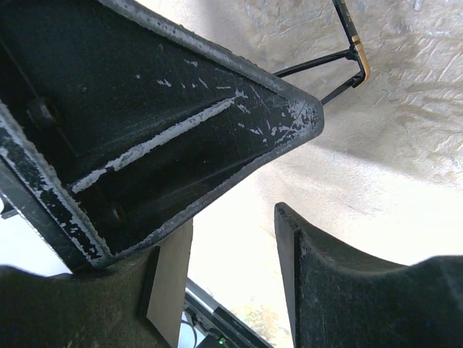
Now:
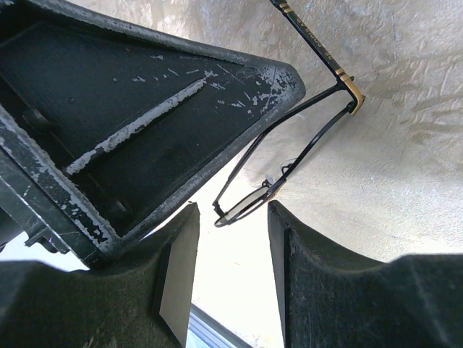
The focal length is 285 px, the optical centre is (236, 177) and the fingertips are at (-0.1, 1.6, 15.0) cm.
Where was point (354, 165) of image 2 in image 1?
[332, 133]
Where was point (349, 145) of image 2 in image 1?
[333, 112]
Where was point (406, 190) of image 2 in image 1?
[374, 167]
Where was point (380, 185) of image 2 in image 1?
[351, 157]
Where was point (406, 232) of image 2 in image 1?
[363, 204]
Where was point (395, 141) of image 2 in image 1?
[379, 117]
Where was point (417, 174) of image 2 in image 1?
[390, 154]
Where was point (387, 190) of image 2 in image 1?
[357, 163]
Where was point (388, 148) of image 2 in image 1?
[370, 124]
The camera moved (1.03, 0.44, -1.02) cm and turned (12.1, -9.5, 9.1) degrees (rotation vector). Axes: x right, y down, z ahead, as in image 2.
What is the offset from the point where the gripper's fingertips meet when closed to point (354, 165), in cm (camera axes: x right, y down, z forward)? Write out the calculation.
Match in image 1: (332, 133)
Lens distortion: small
With the camera's turn undone = (332, 133) rotated by (-12.1, 9.5, -9.1) degrees = (382, 173)
Parallax in x = 382 - 354 = 28 px
Pixels from centre = 382 - 236 = 146 px
Depth = (focal length * move right - pixels from centre * move ahead) / parallax = (285 * 1.03 - 146 * (-1.02)) / 28 = (293.55 - (-148.92)) / 28 = 442.47 / 28 = 15.8 cm
Right of the camera = (x - centre x) * depth / focal length = (354 - 236) * 15.8 / 285 = 6.5 cm
Down from the camera = (y - centre y) * depth / focal length = (165 - 177) * 15.8 / 285 = -0.7 cm
From the fingertips = (right, down, depth) - fingertips = (6.5, -0.7, 15.8) - (-0.1, 1.6, 15.0) = (6.6, -2.3, 0.8) cm
Between the fingers? no
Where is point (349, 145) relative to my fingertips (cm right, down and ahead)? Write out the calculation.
Match in image 1: (333, 112)
Lens distortion: small
With the camera's turn undone = (333, 112) rotated by (-12.1, 9.5, -9.1) degrees = (378, 152)
Parallax in x = 378 - 349 = 29 px
Pixels from centre = 378 - 236 = 142 px
Depth = (focal length * move right - pixels from centre * move ahead) / parallax = (285 * 1.03 - 142 * (-1.02)) / 29 = (293.55 - (-144.84)) / 29 = 438.39 / 29 = 15.1 cm
Right of the camera = (x - centre x) * depth / focal length = (349 - 236) * 15.1 / 285 = 6.0 cm
Down from the camera = (y - centre y) * depth / focal length = (145 - 177) * 15.1 / 285 = -1.7 cm
From the fingertips = (right, down, depth) - fingertips = (6.0, -1.7, 15.1) - (-0.1, 1.6, 15.0) = (6.1, -3.3, 0.1) cm
Between the fingers? no
